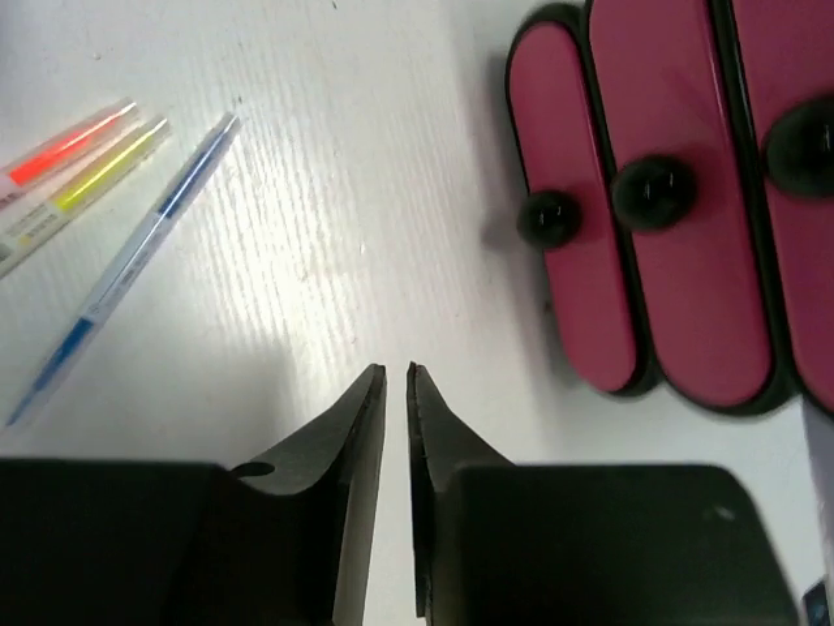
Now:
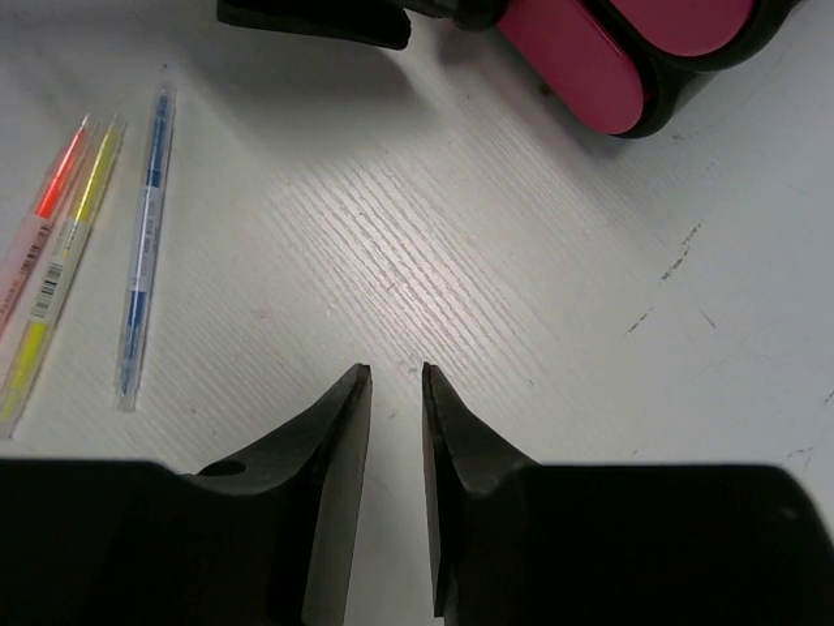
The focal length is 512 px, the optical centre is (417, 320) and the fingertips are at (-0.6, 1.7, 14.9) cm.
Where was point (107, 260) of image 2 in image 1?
[68, 265]
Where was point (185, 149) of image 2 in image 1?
[218, 191]
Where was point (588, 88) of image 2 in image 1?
[588, 338]
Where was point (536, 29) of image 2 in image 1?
[575, 273]
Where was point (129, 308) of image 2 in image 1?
[66, 334]
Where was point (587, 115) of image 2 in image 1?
[573, 353]
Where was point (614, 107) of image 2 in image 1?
[600, 365]
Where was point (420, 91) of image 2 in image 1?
[455, 255]
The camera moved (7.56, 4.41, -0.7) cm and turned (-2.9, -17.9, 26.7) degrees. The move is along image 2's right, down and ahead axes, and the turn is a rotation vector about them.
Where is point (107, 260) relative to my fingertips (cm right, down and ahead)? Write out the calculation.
Match in image 1: (68, 265)
Lens distortion: small
Corrected for the turn = (68, 265) rotated by (2.9, 17.9, -26.7) degrees = (267, 356)
Shift in x = 267 - 107 = 160 px
Pixels from centre = 267 - 417 = -150 px
Depth = (focal length * move right - pixels from centre * move ahead) / shift = (512 * 7.56 - (-150) * (-0.7)) / 160 = (3870.72 - 105) / 160 = 3765.72 / 160 = 23.5 cm
Right of the camera ~ -14.4 cm
Down from the camera ~ -2.8 cm
From the fingertips = (right, down, depth) - fingertips = (-14.4, -2.8, 23.5) - (-0.6, 1.7, 14.9) = (-13.8, -4.5, 8.6) cm
Between the fingers? no
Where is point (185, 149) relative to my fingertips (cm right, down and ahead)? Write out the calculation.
Match in image 1: (218, 191)
Lens distortion: small
Corrected for the turn = (218, 191) rotated by (2.9, 17.9, -26.7) degrees = (342, 237)
Shift in x = 342 - 185 = 157 px
Pixels from centre = 342 - 417 = -75 px
Depth = (focal length * move right - pixels from centre * move ahead) / shift = (512 * 7.56 - (-75) * (-0.7)) / 157 = (3870.72 - 52.5) / 157 = 3818.22 / 157 = 24.3 cm
Right of the camera = (x - centre x) * depth / focal length = (185 - 417) * 24.3 / 512 = -11.0 cm
Down from the camera = (y - centre y) * depth / focal length = (149 - 320) * 24.3 / 512 = -8.1 cm
From the fingertips = (right, down, depth) - fingertips = (-11.0, -8.1, 24.3) - (-0.6, 1.7, 14.9) = (-10.4, -9.8, 9.4) cm
Between the fingers? no
